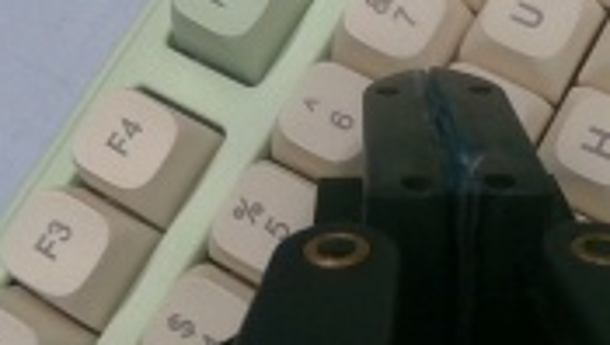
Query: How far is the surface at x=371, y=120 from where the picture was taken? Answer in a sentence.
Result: The camera's distance to the surface at x=371, y=120 comes out to 9.5 centimetres.
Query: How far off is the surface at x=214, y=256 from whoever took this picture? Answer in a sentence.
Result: Measured from the camera, the surface at x=214, y=256 is 11.6 centimetres away.
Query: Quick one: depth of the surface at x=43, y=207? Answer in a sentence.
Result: In camera coordinates, the surface at x=43, y=207 has a depth of 12.0 centimetres.
